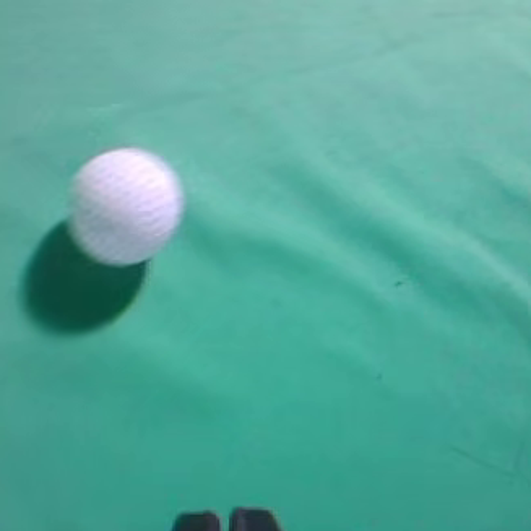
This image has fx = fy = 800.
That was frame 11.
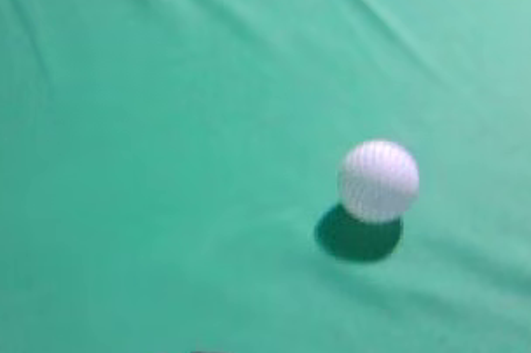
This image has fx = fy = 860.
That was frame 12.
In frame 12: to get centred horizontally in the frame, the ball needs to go left.
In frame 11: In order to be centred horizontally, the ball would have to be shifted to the right.
